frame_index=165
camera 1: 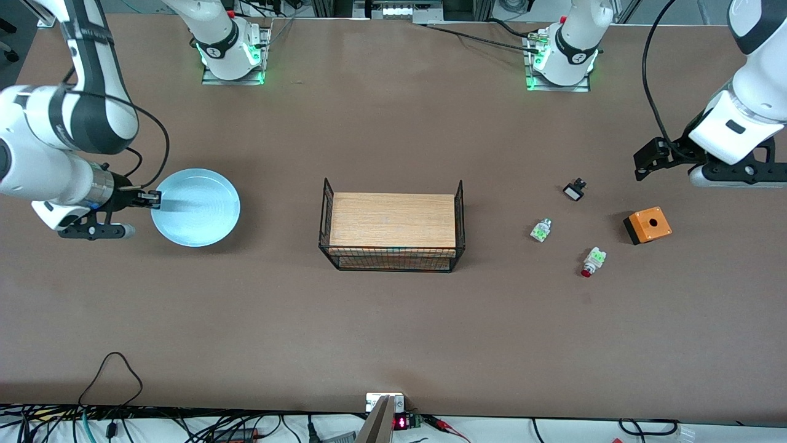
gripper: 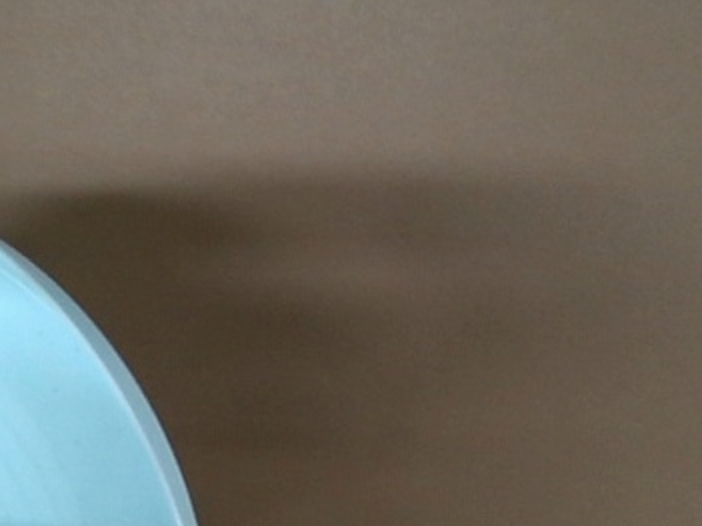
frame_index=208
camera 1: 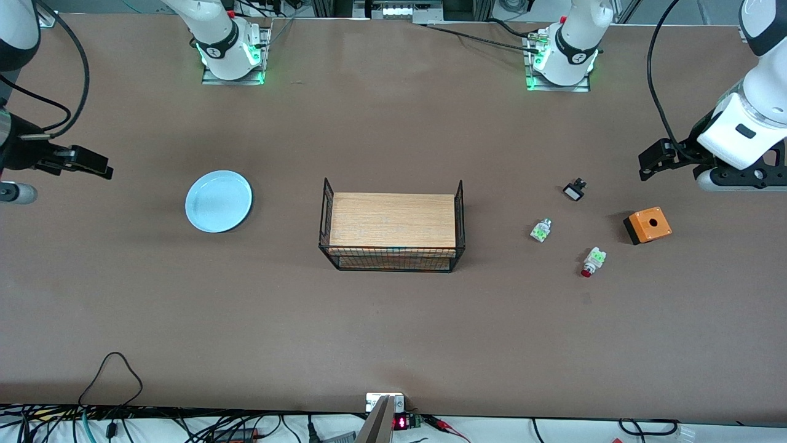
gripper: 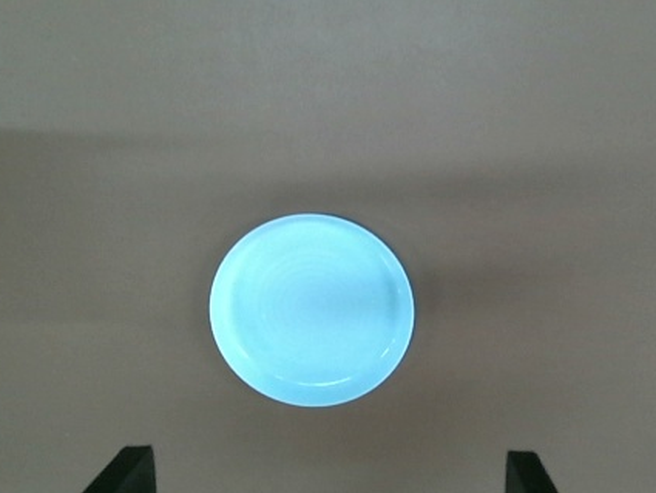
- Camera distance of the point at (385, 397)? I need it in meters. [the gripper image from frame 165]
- About 0.349m
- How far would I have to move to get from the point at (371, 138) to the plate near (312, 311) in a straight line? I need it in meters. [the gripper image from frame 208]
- About 0.168m
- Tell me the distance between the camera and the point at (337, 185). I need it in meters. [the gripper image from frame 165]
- About 0.327m
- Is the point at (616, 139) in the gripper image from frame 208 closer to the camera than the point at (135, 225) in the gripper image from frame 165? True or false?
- False
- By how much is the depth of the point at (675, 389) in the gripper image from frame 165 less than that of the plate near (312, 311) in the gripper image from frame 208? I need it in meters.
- 0.200m
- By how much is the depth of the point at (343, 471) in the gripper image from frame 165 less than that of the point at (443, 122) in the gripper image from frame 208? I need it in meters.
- 0.155m
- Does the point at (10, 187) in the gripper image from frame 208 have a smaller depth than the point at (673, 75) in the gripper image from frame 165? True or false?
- False
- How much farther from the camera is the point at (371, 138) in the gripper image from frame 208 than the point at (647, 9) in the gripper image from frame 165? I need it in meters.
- 0.194m
